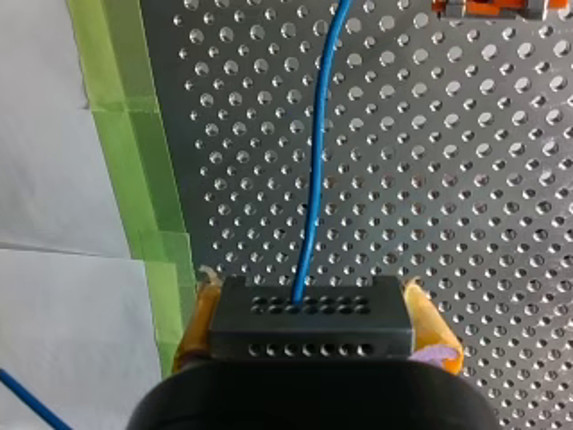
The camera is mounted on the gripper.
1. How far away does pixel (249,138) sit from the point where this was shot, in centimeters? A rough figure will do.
Approximately 37 cm.
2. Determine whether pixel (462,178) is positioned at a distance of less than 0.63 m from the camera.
Yes.
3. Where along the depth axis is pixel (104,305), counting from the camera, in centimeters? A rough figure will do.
Approximately 46 cm.
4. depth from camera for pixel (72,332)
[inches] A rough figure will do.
Approximately 19 in.
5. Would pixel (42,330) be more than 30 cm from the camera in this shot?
Yes.
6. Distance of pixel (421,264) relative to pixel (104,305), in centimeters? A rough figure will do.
Approximately 27 cm.
